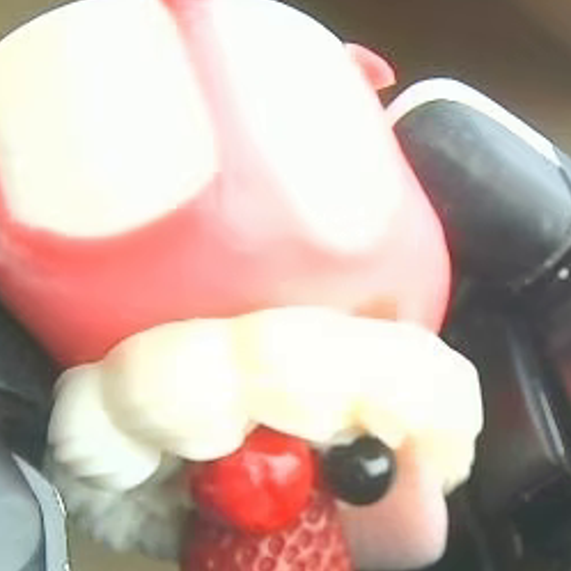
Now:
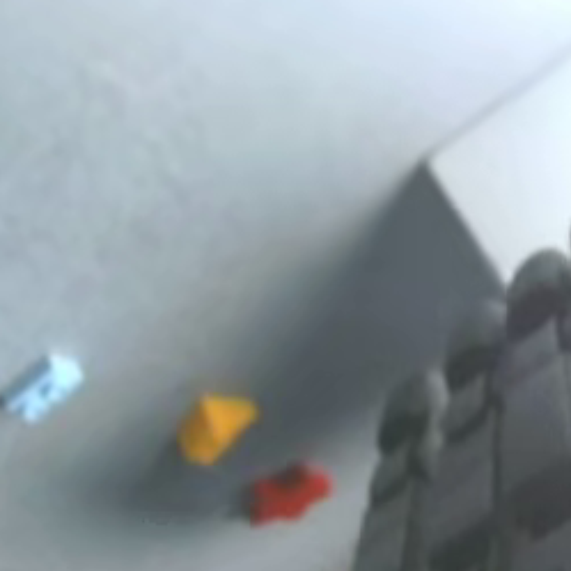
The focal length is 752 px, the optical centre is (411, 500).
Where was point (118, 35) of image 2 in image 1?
out of view
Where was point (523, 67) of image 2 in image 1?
out of view
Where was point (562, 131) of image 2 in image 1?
out of view
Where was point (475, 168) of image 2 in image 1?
out of view
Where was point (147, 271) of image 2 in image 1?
out of view
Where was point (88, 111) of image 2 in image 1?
out of view
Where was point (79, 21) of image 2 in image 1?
out of view
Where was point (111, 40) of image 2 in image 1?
out of view
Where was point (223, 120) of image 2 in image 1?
out of view
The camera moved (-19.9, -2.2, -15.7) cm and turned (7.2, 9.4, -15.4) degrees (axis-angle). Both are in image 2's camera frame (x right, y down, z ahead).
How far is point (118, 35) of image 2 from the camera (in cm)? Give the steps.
Match in image 1: out of view, so can't triangulate
Depth ≈ 22.1 cm
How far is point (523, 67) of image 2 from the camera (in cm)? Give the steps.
Match in image 1: out of view, so can't triangulate
Depth ≈ 29.9 cm
